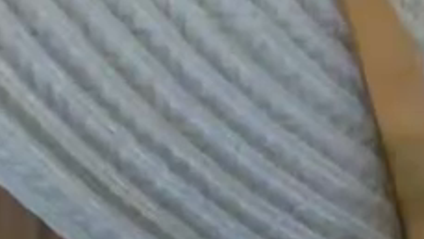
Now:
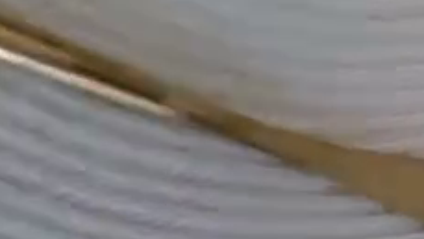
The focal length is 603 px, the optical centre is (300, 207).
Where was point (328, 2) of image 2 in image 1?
out of view
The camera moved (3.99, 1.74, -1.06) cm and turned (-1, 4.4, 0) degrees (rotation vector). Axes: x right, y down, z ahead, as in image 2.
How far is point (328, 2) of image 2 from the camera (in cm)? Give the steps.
Match in image 1: out of view, so can't triangulate
Depth ≈ 12.5 cm
